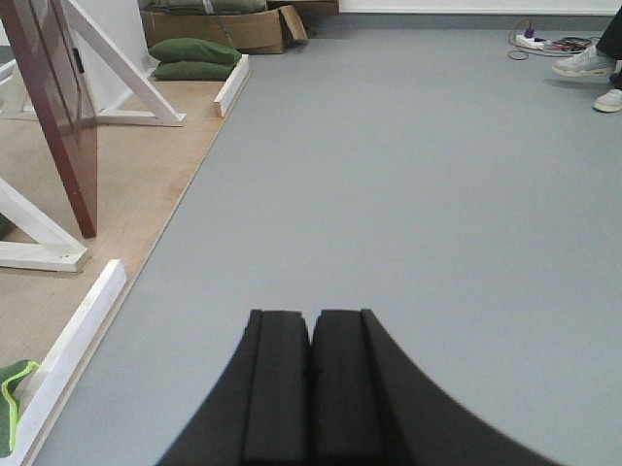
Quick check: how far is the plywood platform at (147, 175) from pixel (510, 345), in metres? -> 1.36 m
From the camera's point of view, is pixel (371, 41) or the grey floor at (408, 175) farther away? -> Pixel (371, 41) is further away.
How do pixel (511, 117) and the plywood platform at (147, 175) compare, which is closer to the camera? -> The closer one is the plywood platform at (147, 175).
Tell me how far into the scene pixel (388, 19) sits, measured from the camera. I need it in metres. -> It's about 3.30 m away.
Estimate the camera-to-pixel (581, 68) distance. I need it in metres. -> Roughly 2.40 m from the viewpoint.
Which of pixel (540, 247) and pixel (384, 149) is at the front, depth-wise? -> Closer: pixel (540, 247)
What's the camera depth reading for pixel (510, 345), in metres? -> The camera is 1.19 m from pixel (510, 345).
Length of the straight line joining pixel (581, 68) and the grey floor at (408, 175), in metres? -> It's about 1.27 m.
